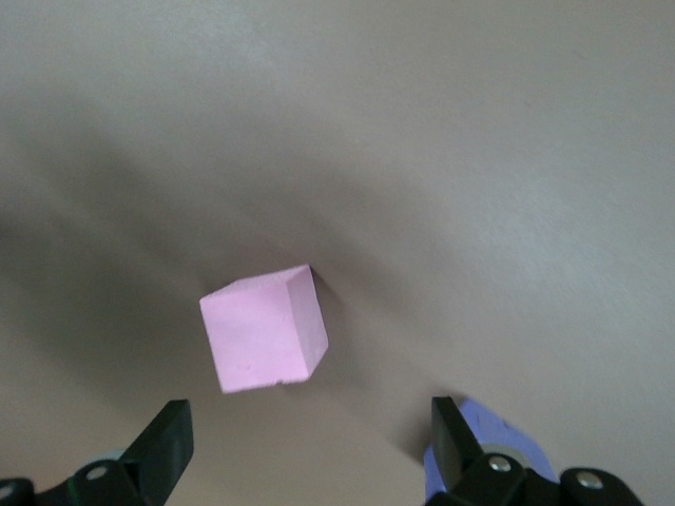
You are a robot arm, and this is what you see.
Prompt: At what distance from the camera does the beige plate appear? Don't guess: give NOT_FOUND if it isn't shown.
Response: NOT_FOUND

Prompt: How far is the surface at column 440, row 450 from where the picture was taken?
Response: Approx. 135 mm

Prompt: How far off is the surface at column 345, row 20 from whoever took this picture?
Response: Approx. 268 mm

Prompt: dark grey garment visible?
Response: No

